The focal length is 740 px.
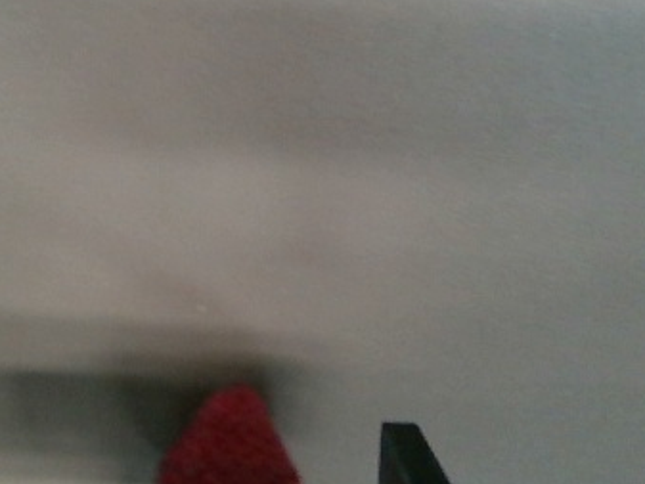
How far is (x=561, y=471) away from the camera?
0.194 m

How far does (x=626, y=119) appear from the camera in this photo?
158 millimetres

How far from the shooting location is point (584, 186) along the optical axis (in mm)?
162

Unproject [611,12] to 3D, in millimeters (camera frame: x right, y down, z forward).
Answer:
(55, -45, 148)

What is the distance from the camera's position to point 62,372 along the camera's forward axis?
16.0cm

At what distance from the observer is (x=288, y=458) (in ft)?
0.529

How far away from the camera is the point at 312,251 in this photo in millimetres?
158

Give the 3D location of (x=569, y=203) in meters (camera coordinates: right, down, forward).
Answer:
(0.051, -0.008, 0.164)

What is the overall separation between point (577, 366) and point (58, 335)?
117 millimetres

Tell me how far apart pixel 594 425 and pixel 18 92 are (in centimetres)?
15.1

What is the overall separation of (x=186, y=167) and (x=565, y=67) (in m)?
0.077

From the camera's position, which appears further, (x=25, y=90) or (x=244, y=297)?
(x=244, y=297)

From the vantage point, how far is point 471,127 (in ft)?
0.501

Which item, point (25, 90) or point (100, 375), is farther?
point (100, 375)

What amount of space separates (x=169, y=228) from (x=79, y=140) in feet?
0.085

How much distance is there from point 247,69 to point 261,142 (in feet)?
0.049

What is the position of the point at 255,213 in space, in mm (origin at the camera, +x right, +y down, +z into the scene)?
(-14, -6, 152)

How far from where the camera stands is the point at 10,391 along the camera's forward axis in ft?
0.525

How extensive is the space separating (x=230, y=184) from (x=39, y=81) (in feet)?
0.140

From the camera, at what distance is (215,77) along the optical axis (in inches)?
5.49
